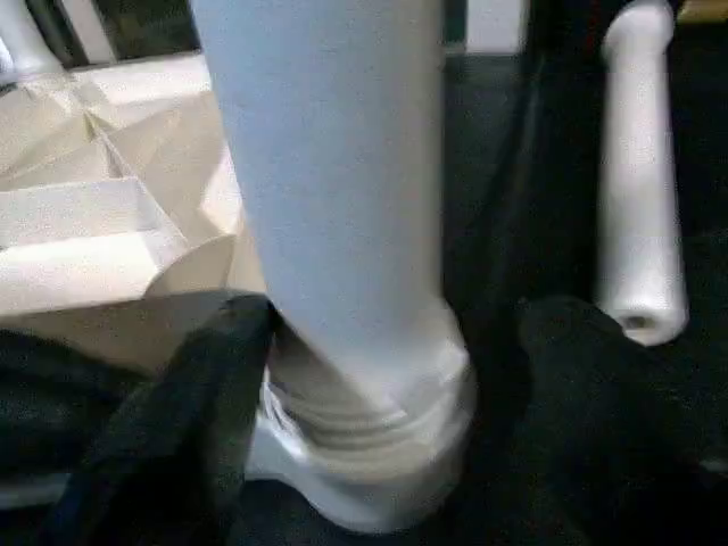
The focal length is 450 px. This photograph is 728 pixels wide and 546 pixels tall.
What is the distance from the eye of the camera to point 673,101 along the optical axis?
0.421 meters

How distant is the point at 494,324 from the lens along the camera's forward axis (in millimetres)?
229

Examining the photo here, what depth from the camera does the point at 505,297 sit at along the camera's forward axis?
0.243 m

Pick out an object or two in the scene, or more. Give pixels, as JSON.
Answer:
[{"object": "loose leg", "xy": [643, 171]}]

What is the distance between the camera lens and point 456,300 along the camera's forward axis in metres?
0.246

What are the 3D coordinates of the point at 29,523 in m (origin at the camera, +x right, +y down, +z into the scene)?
(-0.130, 0.097, 0.178)

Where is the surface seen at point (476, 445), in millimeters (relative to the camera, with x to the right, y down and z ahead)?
(45, 67, 179)

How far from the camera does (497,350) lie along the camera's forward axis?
21.6 centimetres

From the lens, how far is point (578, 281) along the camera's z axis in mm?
245

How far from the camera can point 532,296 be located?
0.240 m

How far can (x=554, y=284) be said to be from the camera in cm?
24.5
